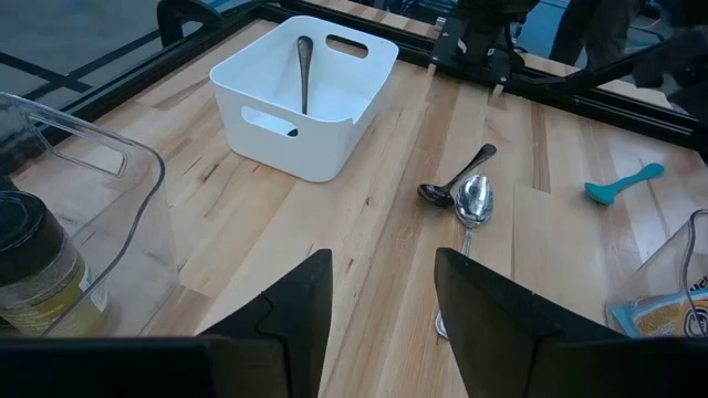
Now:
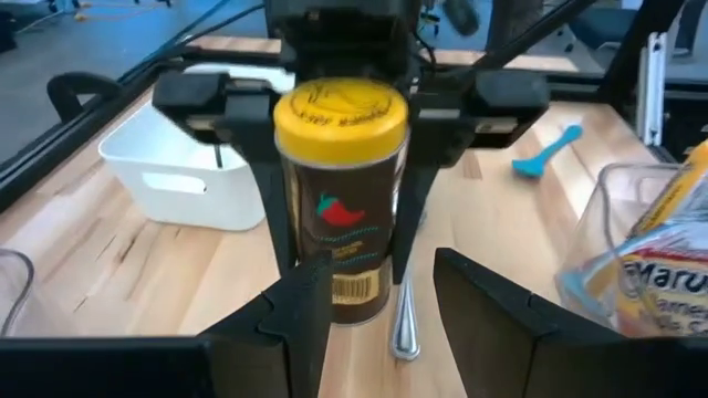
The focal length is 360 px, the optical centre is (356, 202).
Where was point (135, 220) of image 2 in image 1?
[219, 148]
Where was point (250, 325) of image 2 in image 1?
on the gripper
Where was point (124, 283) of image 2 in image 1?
[204, 202]
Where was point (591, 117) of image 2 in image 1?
[675, 160]
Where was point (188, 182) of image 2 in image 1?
[278, 123]
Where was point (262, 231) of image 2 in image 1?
[333, 189]
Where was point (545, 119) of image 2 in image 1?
[626, 151]
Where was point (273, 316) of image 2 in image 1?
on the gripper
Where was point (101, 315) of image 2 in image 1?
[182, 224]
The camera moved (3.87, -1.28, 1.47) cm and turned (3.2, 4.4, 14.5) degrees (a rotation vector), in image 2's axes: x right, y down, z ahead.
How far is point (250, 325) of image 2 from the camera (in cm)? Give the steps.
In image 1: it moves with the camera, so can't triangulate
Depth by eye ~ 6.2 cm
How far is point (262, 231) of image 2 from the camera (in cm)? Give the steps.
In image 1: (333, 189)
Lens distortion: small
Corrected for the turn = (333, 189) rotated by (-3.2, -4.4, -14.5) degrees = (305, 219)
Shift in x = 305 - 262 = 43 px
Pixels from centre = 305 - 356 = -51 px
Depth = (focal length * move right - pixels from centre * move ahead) / shift = (360 * 3.87 - (-51) * 1.47) / 43 = (1393.2 - (-74.97)) / 43 = 1468.17 / 43 = 34.1 cm
